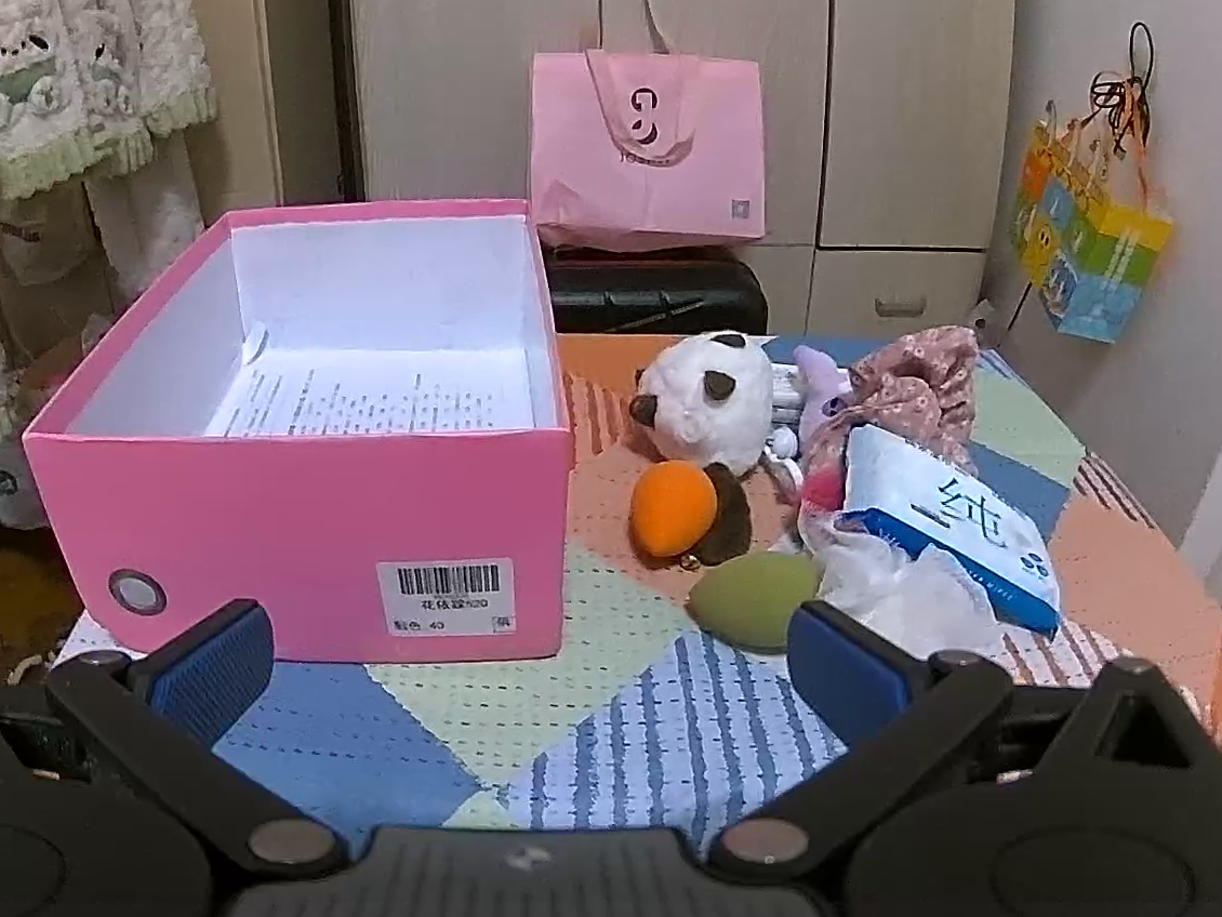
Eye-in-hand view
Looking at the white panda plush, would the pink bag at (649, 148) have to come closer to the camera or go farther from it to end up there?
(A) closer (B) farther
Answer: A
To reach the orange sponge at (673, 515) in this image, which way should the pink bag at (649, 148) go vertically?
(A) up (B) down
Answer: B
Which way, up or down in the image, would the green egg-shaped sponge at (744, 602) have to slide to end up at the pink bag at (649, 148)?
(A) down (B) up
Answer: B
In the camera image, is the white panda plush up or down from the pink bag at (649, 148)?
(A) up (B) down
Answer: B
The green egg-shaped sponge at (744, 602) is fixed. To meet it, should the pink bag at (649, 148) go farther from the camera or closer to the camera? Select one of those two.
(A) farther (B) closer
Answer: B
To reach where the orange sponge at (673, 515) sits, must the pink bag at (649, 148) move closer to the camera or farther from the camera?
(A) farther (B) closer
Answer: B
